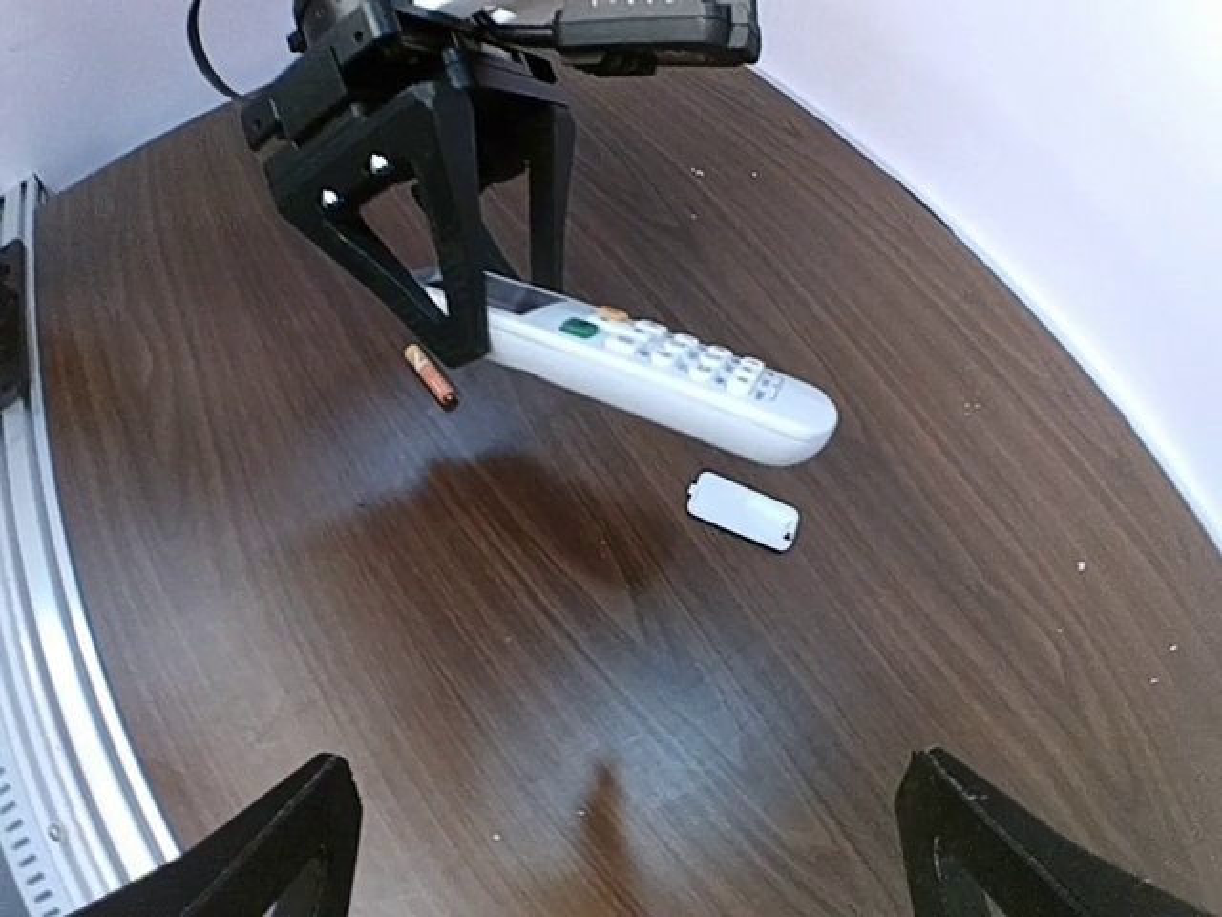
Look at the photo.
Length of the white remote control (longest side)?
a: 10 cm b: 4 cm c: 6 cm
a
